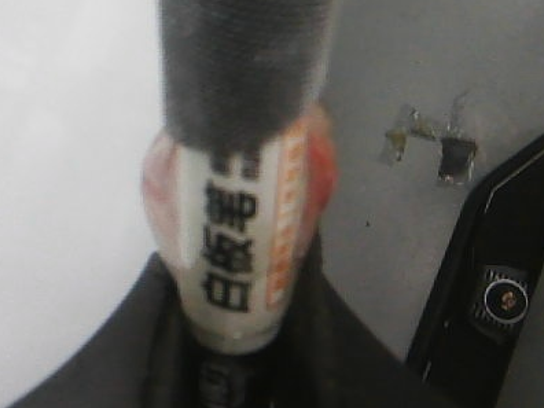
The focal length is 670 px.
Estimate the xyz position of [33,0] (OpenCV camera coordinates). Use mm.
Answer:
(-100, -86, 275)

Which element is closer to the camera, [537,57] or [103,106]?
[103,106]

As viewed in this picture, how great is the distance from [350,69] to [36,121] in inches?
34.81

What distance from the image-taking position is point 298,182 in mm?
88

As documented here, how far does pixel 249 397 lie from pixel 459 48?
1.077 m

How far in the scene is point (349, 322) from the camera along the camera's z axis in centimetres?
9.8

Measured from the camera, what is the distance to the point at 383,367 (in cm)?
8.7

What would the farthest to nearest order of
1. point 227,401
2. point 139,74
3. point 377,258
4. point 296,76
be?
point 377,258 > point 139,74 > point 227,401 > point 296,76

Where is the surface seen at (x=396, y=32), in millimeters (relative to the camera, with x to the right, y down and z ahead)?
(207, -286, 1120)

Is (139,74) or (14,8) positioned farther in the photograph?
(139,74)

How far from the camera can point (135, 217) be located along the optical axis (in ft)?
1.123

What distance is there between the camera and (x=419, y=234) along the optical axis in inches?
41.94

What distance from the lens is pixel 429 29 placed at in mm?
1113

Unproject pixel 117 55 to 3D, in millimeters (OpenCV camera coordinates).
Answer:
(-72, -69, 308)

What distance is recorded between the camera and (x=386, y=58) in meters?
1.116

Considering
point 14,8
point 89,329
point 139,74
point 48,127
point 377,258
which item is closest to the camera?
point 14,8

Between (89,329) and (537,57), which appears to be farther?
(537,57)

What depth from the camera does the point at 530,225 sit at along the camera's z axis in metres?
0.899

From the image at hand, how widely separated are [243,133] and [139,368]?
0.099 feet

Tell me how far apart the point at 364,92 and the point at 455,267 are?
32.4 cm

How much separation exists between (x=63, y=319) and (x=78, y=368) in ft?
0.869

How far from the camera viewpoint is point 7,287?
0.998 feet

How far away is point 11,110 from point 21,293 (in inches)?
3.37
